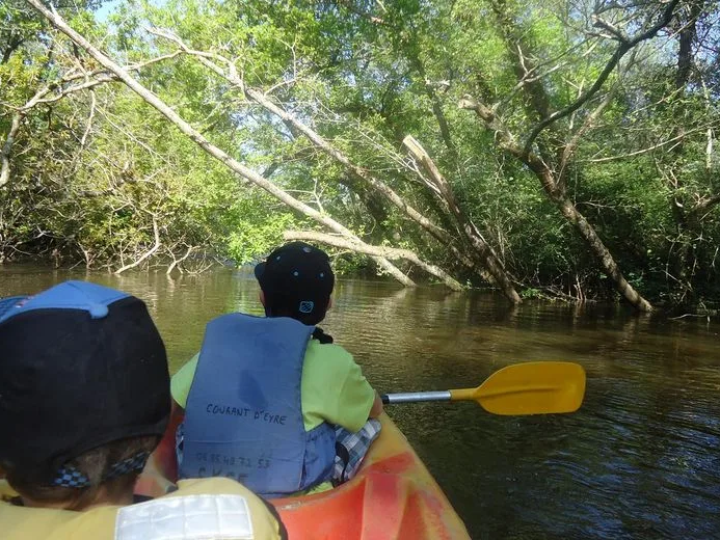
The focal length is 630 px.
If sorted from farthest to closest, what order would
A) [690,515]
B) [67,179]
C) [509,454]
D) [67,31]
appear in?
[67,179] > [67,31] > [509,454] > [690,515]

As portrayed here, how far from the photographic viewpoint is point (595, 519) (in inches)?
117

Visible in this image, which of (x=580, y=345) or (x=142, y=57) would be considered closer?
(x=580, y=345)

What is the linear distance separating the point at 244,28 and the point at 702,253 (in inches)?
360

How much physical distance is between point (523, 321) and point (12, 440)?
9010 mm

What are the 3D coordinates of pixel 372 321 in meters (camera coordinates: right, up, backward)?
(0.17, -0.70, -8.53)

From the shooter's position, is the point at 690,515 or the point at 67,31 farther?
the point at 67,31

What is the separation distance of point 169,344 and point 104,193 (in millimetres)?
8976

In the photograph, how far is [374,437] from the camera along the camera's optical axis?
2.41 meters

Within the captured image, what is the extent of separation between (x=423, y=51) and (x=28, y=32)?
29.7 ft

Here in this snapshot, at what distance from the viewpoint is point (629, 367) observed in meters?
6.29

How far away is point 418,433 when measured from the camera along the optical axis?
13.4 ft

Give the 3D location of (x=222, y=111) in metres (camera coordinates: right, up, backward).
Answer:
(-2.89, 3.34, -13.24)

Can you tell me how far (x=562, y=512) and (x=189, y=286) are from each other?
10279mm

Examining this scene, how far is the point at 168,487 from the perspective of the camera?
1107 millimetres

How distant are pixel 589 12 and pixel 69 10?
39.2 ft

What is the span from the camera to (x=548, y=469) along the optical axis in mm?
3553

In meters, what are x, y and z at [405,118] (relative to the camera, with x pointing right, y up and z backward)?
(0.94, 3.11, -12.92)

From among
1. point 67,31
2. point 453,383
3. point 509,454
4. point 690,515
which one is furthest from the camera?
point 67,31

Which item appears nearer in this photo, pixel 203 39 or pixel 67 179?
pixel 203 39

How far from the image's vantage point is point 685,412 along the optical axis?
4.72 metres

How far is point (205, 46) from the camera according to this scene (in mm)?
11656

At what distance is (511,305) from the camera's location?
11.6 metres
